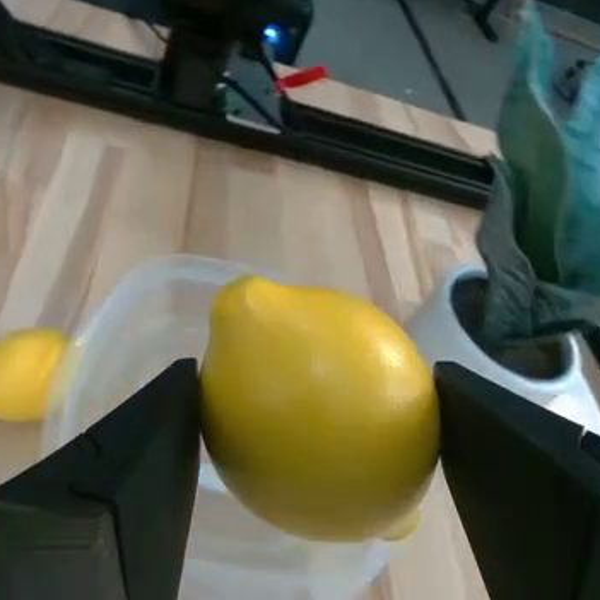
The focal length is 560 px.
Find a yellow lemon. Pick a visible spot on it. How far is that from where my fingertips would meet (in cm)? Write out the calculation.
Where the fingertips would meet: pixel (332, 385), depth ≈ 10.9 cm
Yellow lemon: pixel (320, 412), depth ≈ 8.8 cm
Ahead = object depth − fingertip depth = 8.8 − 10.9 = -2.1 cm
Right of the fingertips ≈ -0.4 cm
Down from the fingertips ≈ 0.1 cm
Total distance = √(ahead² + right² + down²) = √((-2.1)² + (-0.4)² + 0.1²) = 2.1 cm
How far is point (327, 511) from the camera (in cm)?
9.1
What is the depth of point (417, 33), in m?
3.548
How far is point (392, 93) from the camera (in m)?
2.764
